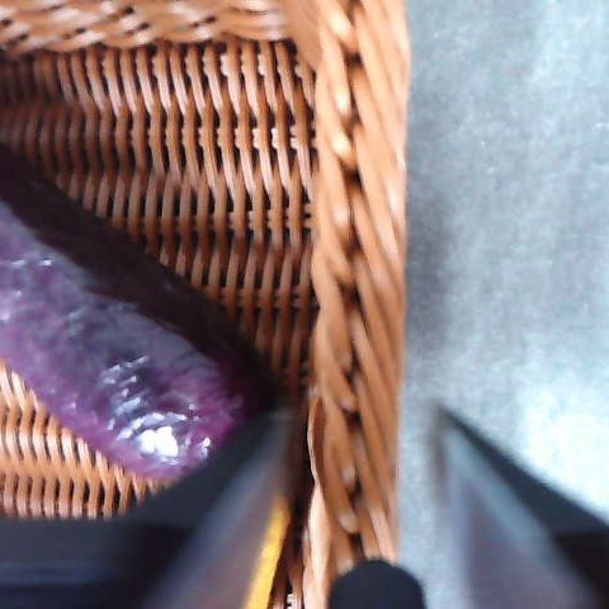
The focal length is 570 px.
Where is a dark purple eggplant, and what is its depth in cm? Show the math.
Position in the image: (137, 364)
Opposite edges: (23, 377), (126, 241)
Apparent size = √((126 - 23)² + (377 - 241)²) = 171 px
Actual size ≈ 4.0 cm
Distance = focal length · actual size / apparent size = 570 · 4.0 / 171 = 13.3 cm
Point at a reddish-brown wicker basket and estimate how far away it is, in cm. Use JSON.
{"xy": [230, 130], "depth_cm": 15.6}
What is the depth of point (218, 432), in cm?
12.6
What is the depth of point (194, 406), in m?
0.127
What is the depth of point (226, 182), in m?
0.158
